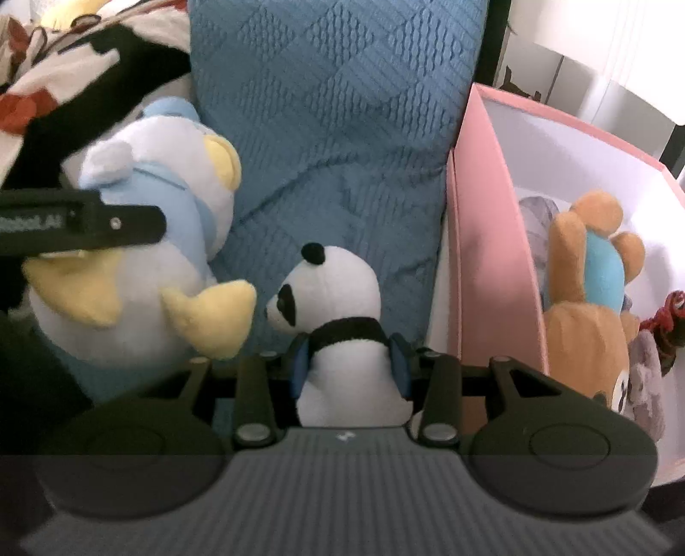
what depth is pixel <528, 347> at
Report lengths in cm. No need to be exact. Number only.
11
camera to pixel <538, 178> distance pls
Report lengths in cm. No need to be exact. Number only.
33
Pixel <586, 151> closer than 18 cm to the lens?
no
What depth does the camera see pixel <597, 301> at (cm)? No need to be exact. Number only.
16
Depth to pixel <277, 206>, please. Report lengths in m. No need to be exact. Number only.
0.31
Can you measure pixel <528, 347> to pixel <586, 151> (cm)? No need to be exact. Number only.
31
